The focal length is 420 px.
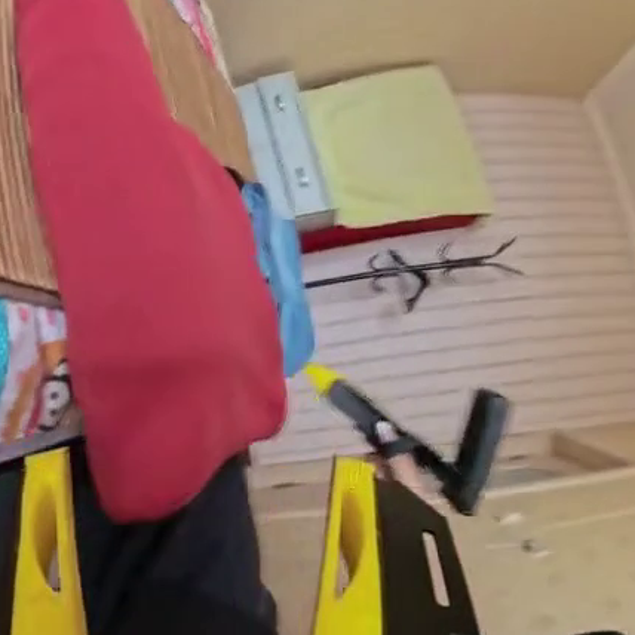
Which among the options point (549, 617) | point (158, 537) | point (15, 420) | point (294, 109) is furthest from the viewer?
point (294, 109)

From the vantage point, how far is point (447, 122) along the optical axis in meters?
2.473

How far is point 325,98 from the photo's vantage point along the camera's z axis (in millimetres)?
2450

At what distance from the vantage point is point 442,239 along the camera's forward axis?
2.712 m

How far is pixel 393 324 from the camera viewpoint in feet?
8.933

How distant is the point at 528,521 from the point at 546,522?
0.076m

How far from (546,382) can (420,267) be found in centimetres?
114.3

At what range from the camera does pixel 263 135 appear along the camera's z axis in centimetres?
232.3

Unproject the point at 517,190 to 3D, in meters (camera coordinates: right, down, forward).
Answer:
(1.339, -0.904, 2.741)

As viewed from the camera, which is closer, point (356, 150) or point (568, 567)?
point (568, 567)

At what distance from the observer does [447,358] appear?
2723 mm

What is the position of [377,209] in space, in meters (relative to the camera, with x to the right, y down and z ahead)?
(0.350, -0.615, 2.444)

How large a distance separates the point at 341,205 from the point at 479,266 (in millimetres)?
963

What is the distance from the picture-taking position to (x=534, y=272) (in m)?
2.724

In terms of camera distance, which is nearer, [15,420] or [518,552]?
[15,420]

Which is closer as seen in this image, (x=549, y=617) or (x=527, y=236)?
(x=549, y=617)

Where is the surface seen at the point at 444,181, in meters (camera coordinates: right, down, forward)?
(0.750, -0.811, 2.466)

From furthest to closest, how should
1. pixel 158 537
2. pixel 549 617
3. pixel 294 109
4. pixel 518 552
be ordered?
1. pixel 294 109
2. pixel 518 552
3. pixel 549 617
4. pixel 158 537

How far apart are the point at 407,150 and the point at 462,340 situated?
1186mm

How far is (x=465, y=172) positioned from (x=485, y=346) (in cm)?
106.5

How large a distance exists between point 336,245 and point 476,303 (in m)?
0.956

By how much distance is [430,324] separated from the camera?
2719 millimetres

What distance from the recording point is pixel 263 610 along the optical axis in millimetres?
373
